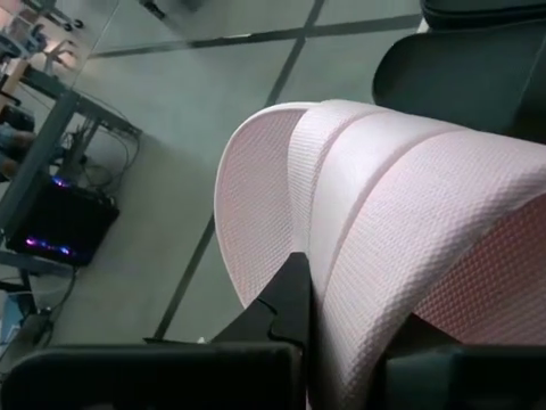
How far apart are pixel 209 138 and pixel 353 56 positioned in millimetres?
973

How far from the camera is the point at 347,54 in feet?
5.725

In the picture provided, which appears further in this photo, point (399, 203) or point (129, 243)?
point (129, 243)

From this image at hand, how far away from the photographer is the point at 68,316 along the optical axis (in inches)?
103.09

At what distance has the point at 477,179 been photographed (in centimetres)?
6.8

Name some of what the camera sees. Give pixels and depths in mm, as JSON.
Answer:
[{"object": "pink slides", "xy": [455, 238], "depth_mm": 63}]

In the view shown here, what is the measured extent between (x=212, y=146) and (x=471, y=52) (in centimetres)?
198.3

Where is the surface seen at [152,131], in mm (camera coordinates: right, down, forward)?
(-888, -545, 2771)

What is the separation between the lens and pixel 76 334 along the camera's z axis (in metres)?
2.467

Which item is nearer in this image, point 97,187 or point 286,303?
point 286,303

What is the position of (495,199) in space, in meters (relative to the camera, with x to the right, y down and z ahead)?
(0.040, -0.001, 0.064)

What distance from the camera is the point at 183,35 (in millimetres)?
3015

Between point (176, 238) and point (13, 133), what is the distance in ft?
4.644

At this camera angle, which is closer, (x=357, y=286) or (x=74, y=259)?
(x=357, y=286)

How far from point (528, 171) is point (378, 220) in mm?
29

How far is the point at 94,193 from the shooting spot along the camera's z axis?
2614 mm

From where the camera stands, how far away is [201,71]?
261.1 cm

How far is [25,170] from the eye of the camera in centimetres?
240.0
